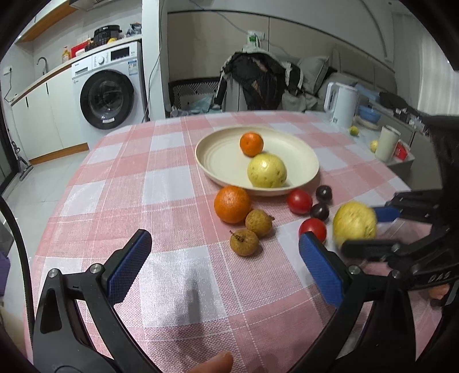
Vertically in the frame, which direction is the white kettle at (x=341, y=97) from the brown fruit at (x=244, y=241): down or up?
Up
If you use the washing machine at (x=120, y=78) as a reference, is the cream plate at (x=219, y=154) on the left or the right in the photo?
Right
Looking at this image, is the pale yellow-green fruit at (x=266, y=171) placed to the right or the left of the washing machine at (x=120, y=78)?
Right
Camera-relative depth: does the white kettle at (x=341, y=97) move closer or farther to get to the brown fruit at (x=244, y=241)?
Closer
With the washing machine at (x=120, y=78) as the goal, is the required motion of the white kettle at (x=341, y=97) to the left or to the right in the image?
Left
